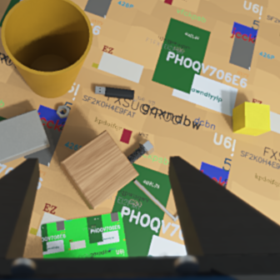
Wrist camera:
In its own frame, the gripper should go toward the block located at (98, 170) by 0.5 centimetres left and 13.5 centimetres down.
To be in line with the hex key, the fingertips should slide 5.8 centimetres right.
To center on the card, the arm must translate left.
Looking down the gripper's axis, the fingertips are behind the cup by 28.3 centimetres.
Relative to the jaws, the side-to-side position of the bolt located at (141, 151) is 4.2 centimetres right.
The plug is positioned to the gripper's right.
